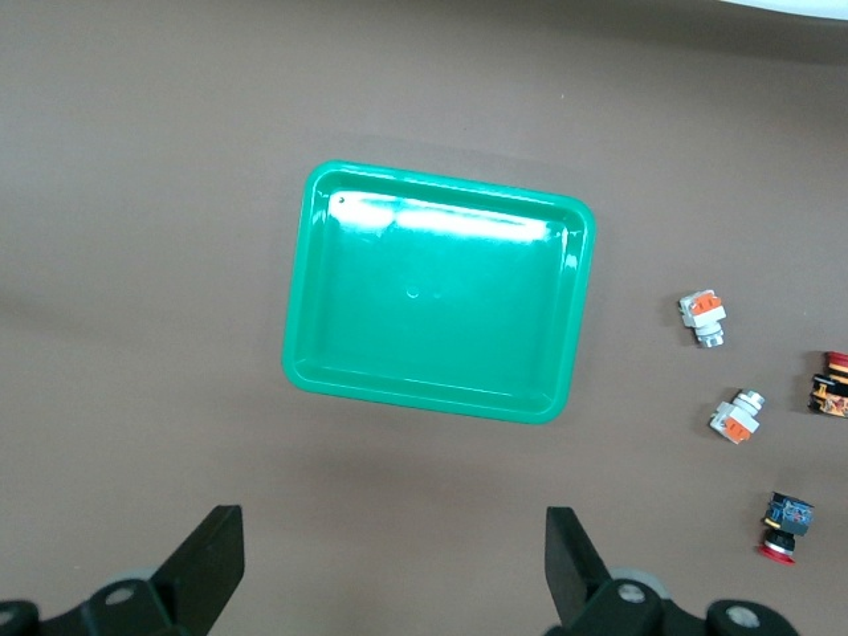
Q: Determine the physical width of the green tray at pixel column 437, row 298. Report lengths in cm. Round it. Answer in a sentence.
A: Measured across, the green tray at pixel column 437, row 298 comes to 33 centimetres.
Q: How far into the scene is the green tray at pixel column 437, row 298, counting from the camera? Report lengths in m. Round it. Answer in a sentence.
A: The distance from the camera to the green tray at pixel column 437, row 298 is 0.61 metres.
